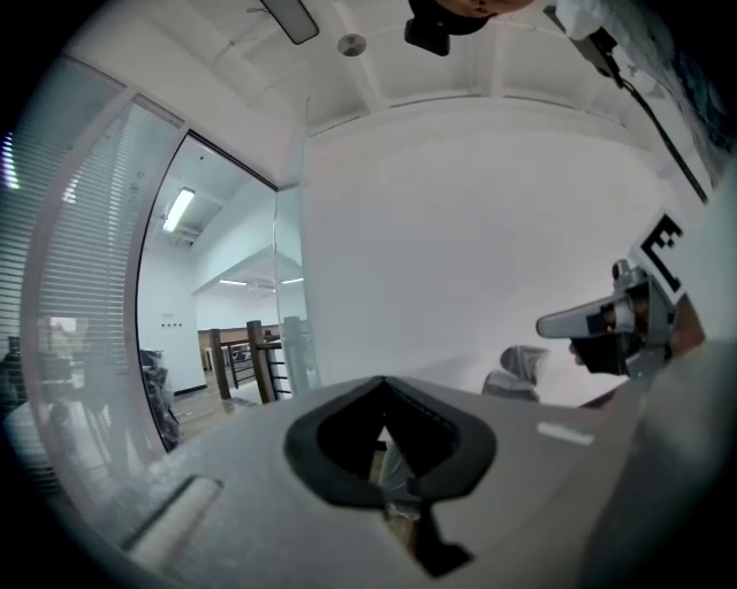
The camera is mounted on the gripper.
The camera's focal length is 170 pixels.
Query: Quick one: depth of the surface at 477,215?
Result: Roughly 97.8 cm from the viewpoint.
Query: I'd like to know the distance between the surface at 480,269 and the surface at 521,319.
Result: Best guess: 40.0 cm.
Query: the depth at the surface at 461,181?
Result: I'd say 101.8 cm.
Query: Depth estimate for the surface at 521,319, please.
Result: The depth is 85.7 cm.
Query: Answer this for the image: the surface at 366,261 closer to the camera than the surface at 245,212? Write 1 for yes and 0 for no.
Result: 1
